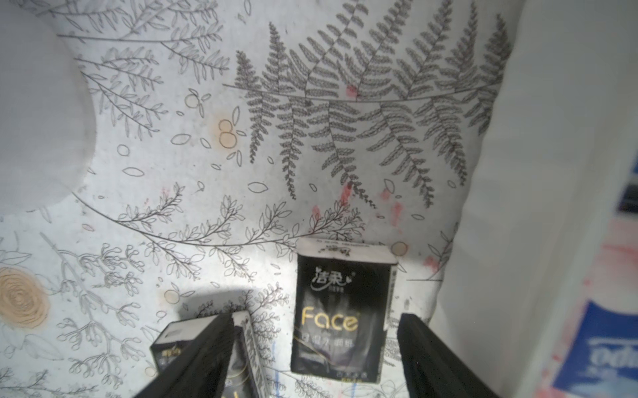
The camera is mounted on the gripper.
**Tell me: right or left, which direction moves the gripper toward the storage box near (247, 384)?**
left

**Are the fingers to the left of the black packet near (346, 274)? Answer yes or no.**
yes

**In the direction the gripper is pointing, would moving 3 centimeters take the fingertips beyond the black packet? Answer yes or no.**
yes

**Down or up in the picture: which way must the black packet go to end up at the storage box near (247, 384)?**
down

